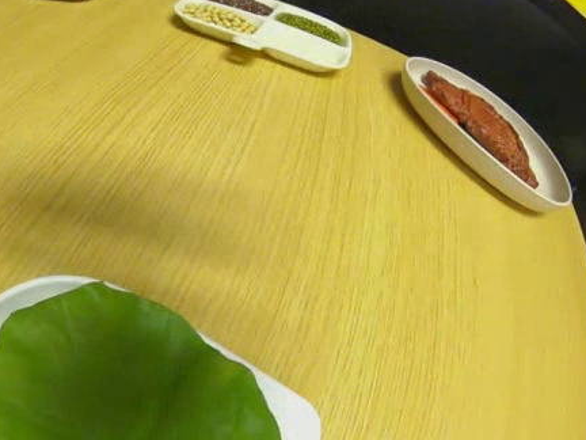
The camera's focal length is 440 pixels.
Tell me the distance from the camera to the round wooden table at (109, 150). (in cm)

24.2

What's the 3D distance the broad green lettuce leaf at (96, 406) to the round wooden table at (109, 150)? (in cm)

17.2

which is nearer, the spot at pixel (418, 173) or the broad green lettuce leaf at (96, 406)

broad green lettuce leaf at (96, 406)

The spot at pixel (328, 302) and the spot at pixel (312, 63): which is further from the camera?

spot at pixel (312, 63)

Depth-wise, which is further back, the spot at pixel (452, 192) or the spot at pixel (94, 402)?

spot at pixel (452, 192)

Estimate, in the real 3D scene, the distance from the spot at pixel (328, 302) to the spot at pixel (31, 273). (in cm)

14.8

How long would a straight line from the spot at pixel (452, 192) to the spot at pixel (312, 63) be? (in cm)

16.1

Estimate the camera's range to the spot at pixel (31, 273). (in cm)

17.5

